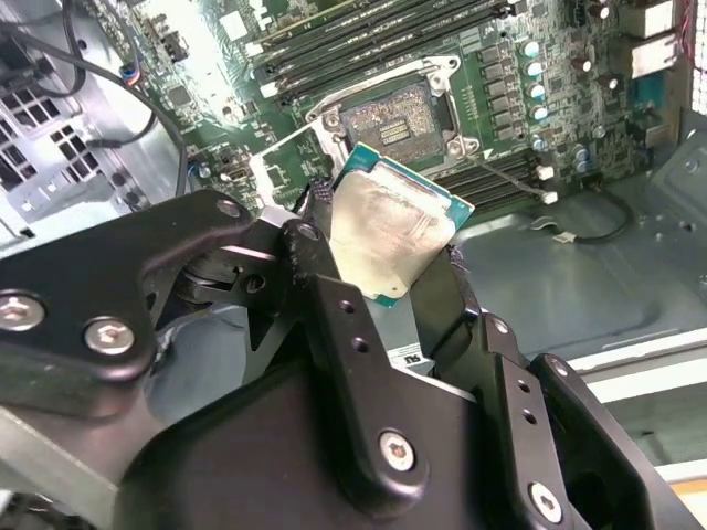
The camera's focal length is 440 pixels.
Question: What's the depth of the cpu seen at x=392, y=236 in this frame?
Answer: It's roughly 147 mm from the lens.

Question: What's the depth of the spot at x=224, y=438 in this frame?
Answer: It's roughly 59 mm from the lens.

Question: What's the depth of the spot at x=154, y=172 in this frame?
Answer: It's roughly 327 mm from the lens.

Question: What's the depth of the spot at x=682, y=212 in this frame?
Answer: It's roughly 238 mm from the lens.

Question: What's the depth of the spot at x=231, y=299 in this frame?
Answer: It's roughly 104 mm from the lens.

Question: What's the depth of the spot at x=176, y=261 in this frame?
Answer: It's roughly 84 mm from the lens.

